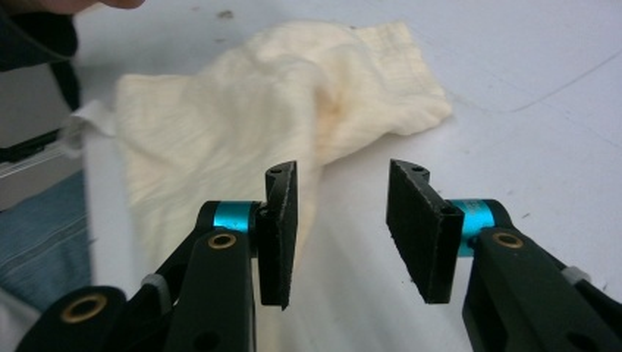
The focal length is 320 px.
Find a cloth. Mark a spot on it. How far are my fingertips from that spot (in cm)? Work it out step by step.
Where the fingertips would meet: pixel (335, 194), depth ≈ 11.2 cm
Cloth: pixel (323, 85), depth ≈ 19.5 cm
Ahead = object depth − fingertip depth = 19.5 − 11.2 = 8.3 cm
Right of the fingertips ≈ -0.1 cm
Down from the fingertips ≈ -6.1 cm
Total distance = √(ahead² + right² + down²) = √(8.3² + (-0.1)² + (-6.1)²) = 10.3 cm
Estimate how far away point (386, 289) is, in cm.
15.5
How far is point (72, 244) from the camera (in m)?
0.311
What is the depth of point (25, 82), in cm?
147.0
